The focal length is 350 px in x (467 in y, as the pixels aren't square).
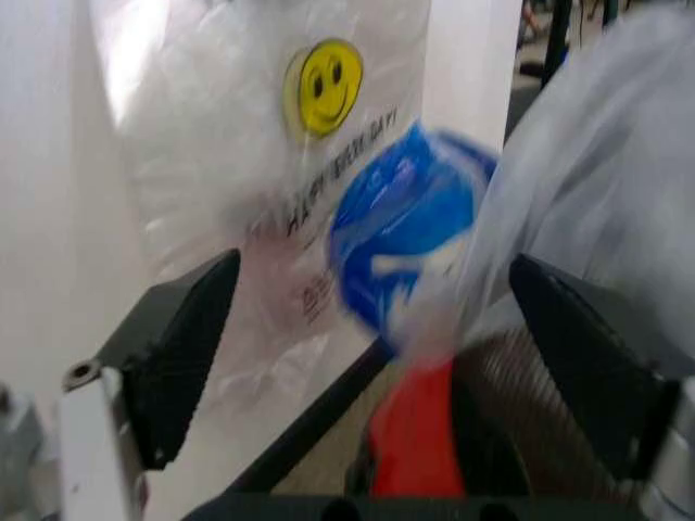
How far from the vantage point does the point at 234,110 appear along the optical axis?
23.8 centimetres

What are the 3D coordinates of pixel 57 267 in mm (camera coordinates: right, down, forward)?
(-194, 2, 234)

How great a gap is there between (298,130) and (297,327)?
12.8 cm

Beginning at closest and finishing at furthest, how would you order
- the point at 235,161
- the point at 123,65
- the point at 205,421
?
the point at 123,65
the point at 235,161
the point at 205,421

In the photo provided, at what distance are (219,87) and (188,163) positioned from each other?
42mm

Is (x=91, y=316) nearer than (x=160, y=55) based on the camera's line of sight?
No

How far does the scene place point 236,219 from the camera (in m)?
0.255

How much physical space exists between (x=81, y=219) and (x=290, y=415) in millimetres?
293

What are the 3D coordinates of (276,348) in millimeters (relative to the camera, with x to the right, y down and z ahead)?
(-61, 56, 306)

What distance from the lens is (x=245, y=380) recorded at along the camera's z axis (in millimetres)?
292

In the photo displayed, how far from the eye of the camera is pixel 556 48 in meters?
1.276

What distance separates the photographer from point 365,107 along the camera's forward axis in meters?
0.386

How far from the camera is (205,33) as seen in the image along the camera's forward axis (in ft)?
0.707

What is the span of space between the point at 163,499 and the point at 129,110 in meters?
0.285

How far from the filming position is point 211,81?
22.4 cm

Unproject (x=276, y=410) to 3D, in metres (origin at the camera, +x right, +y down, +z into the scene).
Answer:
(-0.086, 0.135, 0.431)

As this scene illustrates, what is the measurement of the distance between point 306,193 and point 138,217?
0.132m

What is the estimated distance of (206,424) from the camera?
360 mm

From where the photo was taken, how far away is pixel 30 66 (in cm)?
20.0

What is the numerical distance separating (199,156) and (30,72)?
0.095 meters

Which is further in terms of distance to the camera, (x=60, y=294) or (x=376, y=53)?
(x=376, y=53)

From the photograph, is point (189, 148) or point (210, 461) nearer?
point (189, 148)

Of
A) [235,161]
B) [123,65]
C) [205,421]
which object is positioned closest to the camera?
[123,65]
